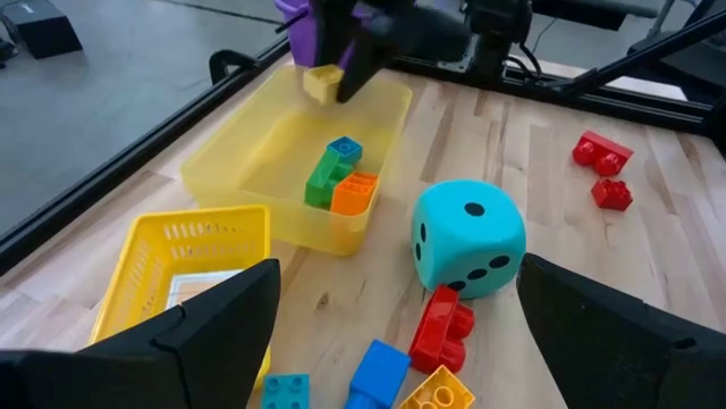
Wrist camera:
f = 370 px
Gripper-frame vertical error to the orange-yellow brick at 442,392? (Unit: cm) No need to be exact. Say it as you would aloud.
Down: sixteen centimetres
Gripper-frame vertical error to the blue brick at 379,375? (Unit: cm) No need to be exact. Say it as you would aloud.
Down: fourteen centimetres
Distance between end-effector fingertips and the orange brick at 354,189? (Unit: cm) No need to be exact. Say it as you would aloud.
Twenty-four centimetres
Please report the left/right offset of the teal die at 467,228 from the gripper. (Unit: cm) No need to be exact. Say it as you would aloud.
Right: seven centimetres
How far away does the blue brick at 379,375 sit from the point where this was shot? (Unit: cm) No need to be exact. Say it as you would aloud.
Twenty-six centimetres
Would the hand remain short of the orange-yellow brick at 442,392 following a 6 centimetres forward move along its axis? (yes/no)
Yes
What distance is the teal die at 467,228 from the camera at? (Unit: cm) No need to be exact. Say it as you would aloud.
Twenty-nine centimetres
